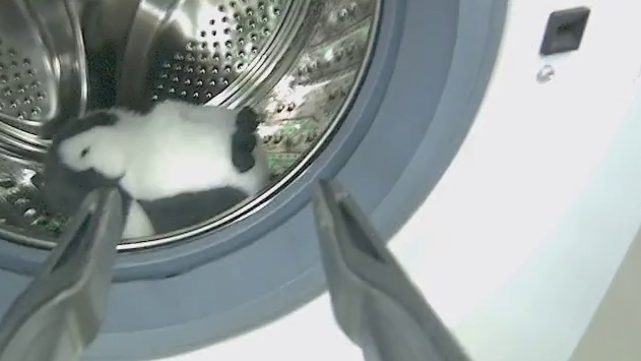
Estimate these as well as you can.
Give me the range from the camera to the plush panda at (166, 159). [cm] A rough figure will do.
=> Maybe 42 centimeters.
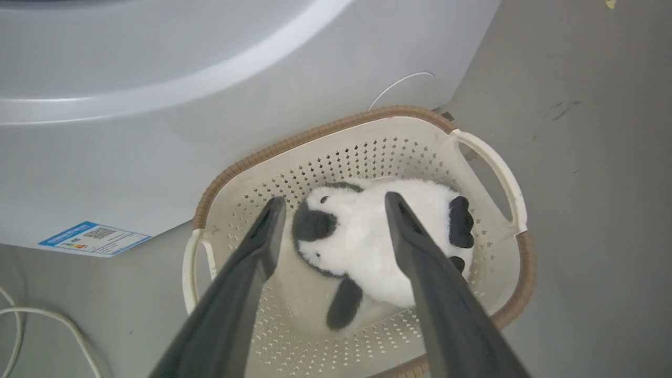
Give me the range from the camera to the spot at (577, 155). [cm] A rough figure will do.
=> Maybe 40 centimeters.
